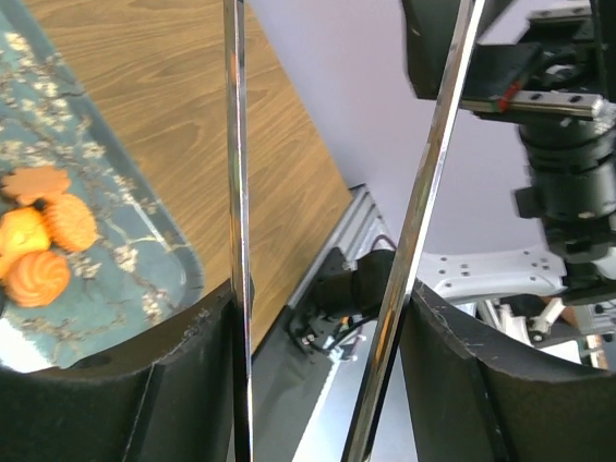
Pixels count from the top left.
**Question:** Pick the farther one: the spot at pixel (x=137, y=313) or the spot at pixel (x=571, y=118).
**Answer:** The spot at pixel (x=137, y=313)

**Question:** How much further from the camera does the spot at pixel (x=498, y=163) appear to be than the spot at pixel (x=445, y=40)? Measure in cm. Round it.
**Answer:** Roughly 51cm

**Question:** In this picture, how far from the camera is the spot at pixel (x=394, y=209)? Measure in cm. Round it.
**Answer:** Roughly 87cm

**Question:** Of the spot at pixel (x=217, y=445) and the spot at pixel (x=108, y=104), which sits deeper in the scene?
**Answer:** The spot at pixel (x=108, y=104)

